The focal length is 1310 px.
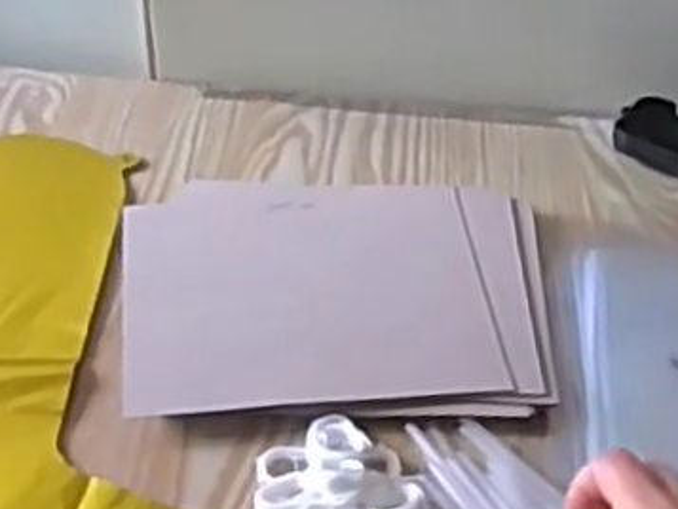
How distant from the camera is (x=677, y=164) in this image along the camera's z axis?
0.805 metres

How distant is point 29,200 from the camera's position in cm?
77.8

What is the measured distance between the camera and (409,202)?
0.764 m

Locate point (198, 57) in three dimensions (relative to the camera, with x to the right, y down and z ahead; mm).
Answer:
(-93, -129, 864)

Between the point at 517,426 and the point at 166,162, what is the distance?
294mm

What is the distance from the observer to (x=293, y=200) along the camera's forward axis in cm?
76.4

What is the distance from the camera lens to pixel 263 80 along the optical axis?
2.866 ft

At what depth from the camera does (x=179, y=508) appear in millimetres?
612

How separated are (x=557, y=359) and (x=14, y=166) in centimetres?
35.2

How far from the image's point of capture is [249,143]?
83.4 cm

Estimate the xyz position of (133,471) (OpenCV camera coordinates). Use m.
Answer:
(-0.099, 0.105, 0.628)

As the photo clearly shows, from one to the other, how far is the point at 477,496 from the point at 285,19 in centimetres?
36.7

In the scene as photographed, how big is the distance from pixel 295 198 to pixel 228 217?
0.042 m

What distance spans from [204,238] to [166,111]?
5.72 inches

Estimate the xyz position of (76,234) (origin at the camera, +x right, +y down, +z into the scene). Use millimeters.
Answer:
(-152, -11, 756)

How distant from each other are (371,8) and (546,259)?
8.28 inches

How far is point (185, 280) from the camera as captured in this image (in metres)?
0.715

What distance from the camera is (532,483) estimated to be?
61.7 cm
